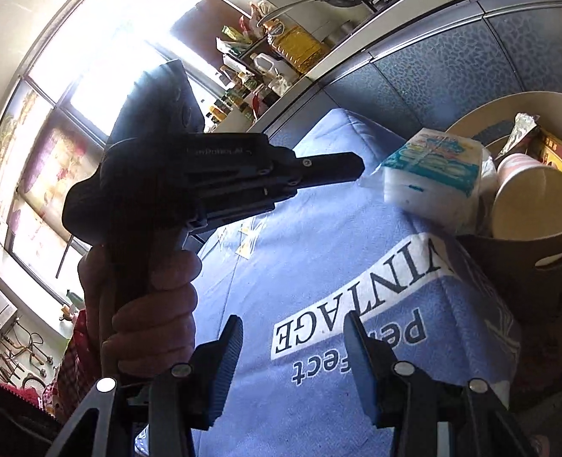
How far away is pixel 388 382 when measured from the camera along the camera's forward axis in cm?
6.7

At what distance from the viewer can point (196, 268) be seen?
0.154 metres

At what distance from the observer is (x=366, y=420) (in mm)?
102

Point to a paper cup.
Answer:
[537, 199]

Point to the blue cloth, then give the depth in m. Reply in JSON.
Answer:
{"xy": [333, 297], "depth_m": 0.185}

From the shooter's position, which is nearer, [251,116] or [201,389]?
[201,389]

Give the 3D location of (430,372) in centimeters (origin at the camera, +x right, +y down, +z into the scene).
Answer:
(7.0, 6.6, 9.4)

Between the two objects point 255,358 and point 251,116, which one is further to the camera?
point 251,116

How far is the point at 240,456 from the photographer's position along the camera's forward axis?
0.139 metres

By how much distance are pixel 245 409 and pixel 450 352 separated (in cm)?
16.9

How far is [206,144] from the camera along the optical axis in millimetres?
115

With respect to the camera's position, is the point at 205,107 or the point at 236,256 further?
the point at 205,107

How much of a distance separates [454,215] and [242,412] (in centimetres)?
22.5

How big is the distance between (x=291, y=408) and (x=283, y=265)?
0.152 m

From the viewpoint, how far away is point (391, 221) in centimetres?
16.9

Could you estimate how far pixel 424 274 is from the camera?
0.410ft

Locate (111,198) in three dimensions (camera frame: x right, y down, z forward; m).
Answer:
(-0.087, -0.017, 0.113)

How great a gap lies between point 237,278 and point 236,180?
24.5 cm

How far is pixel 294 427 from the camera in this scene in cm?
13.2
